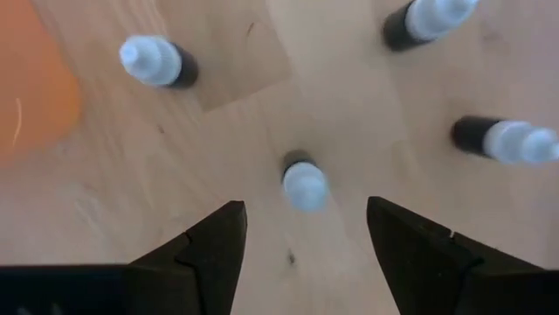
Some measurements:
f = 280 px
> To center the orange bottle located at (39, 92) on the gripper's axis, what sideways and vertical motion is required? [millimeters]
124 mm to the left; 39 mm up.
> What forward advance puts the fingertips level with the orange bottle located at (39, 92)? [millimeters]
~37 mm.
